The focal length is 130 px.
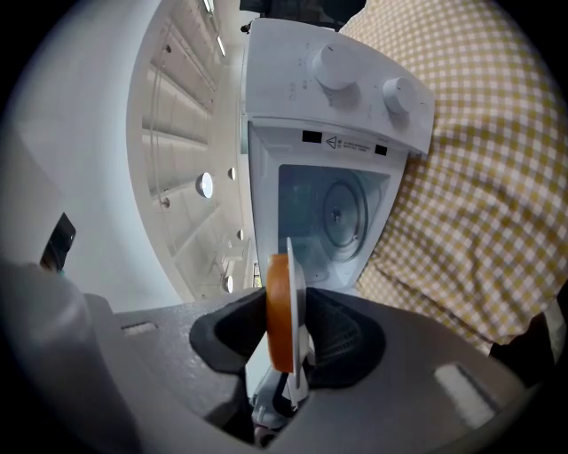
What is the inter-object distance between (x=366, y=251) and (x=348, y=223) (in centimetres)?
7.6

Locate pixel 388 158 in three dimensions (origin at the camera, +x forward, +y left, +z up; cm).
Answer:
(15.3, -14.6, 9.4)

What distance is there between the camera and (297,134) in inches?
4.92

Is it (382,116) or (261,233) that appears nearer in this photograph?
(382,116)

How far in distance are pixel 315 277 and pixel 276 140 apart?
35.5cm

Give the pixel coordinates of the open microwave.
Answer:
[337, 98]

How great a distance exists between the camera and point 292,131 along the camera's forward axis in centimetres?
12.3

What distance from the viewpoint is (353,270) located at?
0.283 metres

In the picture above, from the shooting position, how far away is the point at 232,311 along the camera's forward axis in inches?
2.39

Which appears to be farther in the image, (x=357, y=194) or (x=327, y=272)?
(x=327, y=272)

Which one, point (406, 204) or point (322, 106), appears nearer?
point (322, 106)

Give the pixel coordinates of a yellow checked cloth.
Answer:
(479, 176)

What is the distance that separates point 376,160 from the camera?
15.3 centimetres

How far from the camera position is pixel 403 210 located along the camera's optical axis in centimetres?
19.4

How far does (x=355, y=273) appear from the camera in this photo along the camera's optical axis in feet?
0.950

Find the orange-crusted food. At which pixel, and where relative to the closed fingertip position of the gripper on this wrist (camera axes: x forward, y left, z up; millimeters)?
(278,310), offset (-21, -1, -9)

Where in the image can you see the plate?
[293,266]

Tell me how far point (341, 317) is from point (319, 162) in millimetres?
147

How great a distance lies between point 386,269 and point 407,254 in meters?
0.059

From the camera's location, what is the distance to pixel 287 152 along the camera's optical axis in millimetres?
133

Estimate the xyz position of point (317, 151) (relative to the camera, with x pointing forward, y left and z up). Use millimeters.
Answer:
(137, -34, 82)
